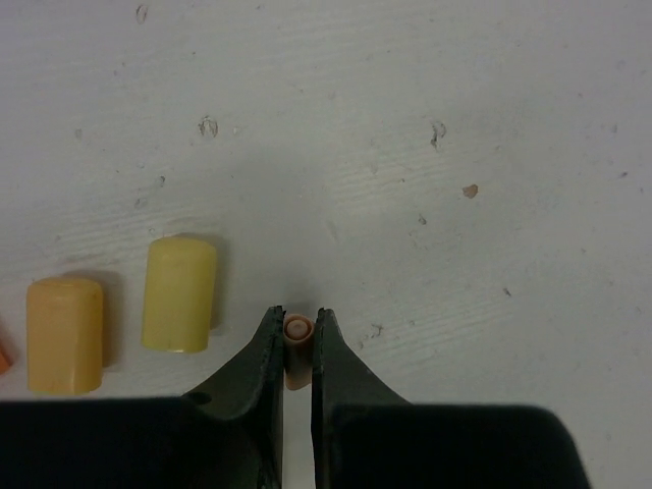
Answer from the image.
If the robot picked up the slim cap at pixel (297,330), would it need to carry it left or right to reach the yellow cap at pixel (180,293)?
Answer: left
I'm curious, is the yellow cap at pixel (180,293) wider than 4 cm?
Answer: No
